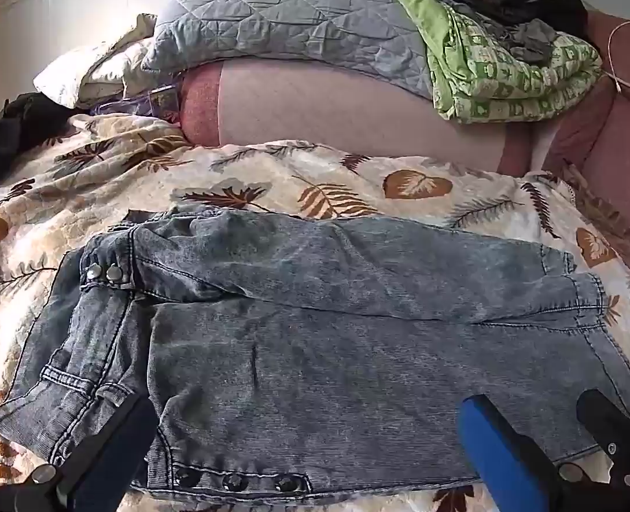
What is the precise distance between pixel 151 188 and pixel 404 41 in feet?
1.775

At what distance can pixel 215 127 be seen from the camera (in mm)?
688

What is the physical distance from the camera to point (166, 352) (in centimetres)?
25.4

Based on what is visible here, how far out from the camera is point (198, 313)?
1.015ft

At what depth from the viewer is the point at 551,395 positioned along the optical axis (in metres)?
0.266

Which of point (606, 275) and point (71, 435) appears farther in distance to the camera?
point (606, 275)

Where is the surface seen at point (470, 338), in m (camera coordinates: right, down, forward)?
(0.152, 0.077, 0.316)

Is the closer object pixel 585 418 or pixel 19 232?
pixel 585 418

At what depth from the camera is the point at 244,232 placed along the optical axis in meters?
0.348

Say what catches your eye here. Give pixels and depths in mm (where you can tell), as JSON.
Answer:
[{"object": "pink bolster", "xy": [353, 111], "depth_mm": 683}, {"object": "grey quilt", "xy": [284, 13], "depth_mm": 577}, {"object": "green blanket", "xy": [498, 66], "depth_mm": 535}, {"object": "black garment", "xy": [6, 135]}]

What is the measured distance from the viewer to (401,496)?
201 millimetres

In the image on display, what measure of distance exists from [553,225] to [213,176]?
612mm

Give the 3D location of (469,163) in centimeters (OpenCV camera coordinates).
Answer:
(34.7, -21.6, 73.4)

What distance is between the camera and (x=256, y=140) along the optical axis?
2.299ft

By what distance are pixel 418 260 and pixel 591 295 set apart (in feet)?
0.815

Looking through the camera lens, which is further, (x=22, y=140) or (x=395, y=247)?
(x=22, y=140)

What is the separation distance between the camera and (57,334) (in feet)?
0.866

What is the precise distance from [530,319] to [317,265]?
24.7 cm
